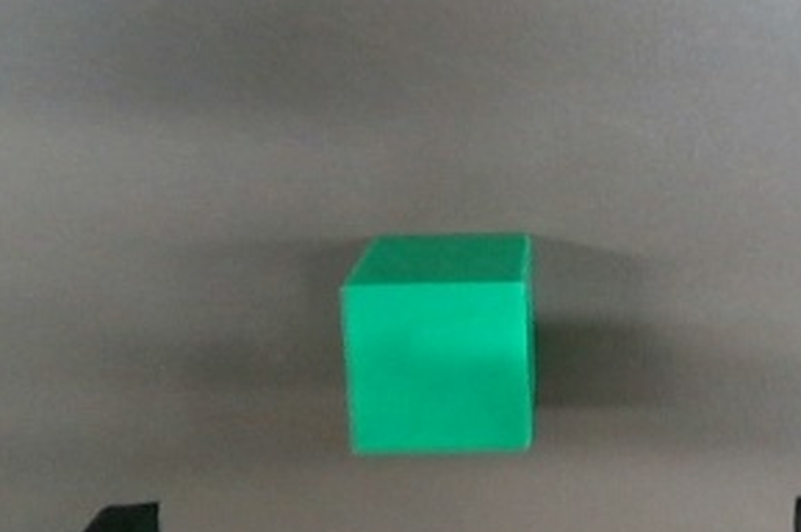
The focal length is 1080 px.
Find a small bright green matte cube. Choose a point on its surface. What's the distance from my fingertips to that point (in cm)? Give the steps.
Where the fingertips would meet: pixel (479, 519), depth ≈ 16.4 cm
Small bright green matte cube: pixel (436, 306), depth ≈ 20.1 cm
Ahead = object depth - fingertip depth = 20.1 - 16.4 = 3.7 cm
Right of the fingertips ≈ -1.0 cm
Down from the fingertips ≈ -2.7 cm
Distance = sqrt(ahead^2 + right^2 + down^2) = sqrt(3.7^2 + (-1.0)^2 + (-2.7)^2) = 4.7 cm
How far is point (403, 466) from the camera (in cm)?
24.5
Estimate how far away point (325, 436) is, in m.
0.244
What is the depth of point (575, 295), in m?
0.236
